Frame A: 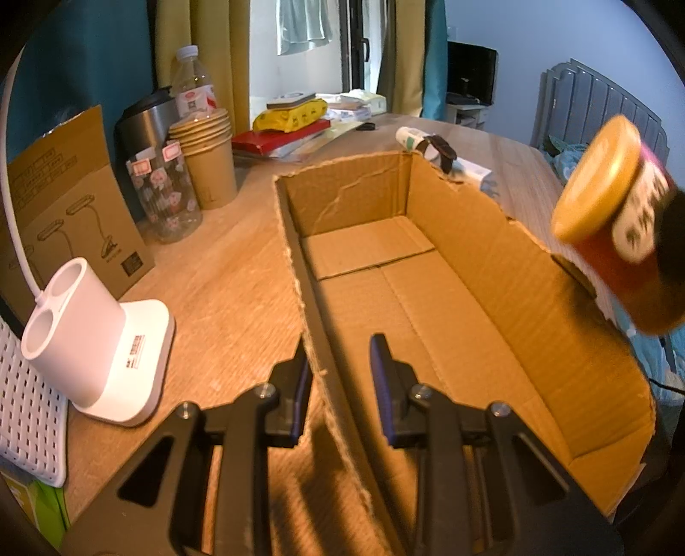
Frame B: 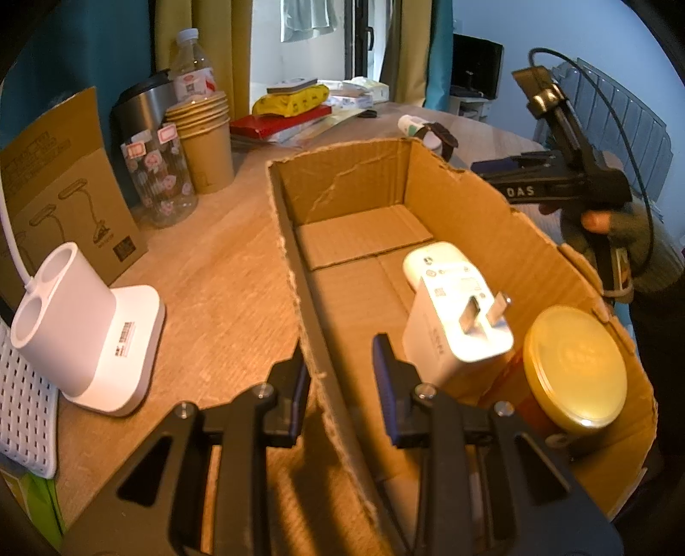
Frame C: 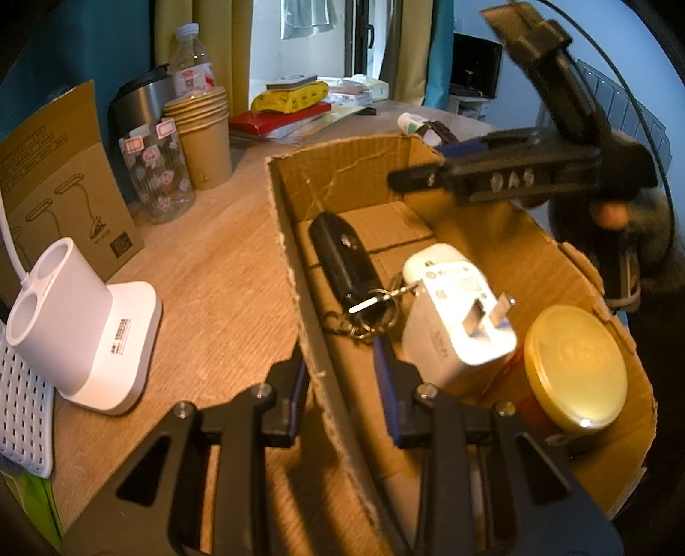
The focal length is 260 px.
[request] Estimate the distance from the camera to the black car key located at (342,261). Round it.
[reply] Approx. 14 cm.
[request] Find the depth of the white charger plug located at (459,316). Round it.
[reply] Approx. 9 cm.
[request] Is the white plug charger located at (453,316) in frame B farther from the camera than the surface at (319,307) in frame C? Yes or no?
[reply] No.
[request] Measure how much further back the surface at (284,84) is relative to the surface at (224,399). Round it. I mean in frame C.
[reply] Approx. 21 cm.
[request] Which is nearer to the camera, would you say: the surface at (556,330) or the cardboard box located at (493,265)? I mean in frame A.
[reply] The surface at (556,330).
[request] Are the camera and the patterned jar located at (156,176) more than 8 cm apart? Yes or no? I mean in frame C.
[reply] Yes.
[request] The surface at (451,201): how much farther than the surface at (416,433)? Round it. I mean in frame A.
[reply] Approx. 11 cm.
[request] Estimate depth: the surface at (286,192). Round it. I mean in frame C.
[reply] Approx. 19 cm.
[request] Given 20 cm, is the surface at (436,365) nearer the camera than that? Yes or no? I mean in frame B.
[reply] Yes.
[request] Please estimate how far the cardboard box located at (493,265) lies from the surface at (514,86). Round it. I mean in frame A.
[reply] Approx. 224 cm.
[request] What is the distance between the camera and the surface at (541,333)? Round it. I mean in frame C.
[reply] Approx. 7 cm.
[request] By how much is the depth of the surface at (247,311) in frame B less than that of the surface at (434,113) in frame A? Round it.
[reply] 77 cm.
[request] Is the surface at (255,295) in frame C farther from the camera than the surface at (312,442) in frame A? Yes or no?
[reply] Yes.
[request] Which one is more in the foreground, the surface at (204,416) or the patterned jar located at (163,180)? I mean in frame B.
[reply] The surface at (204,416).
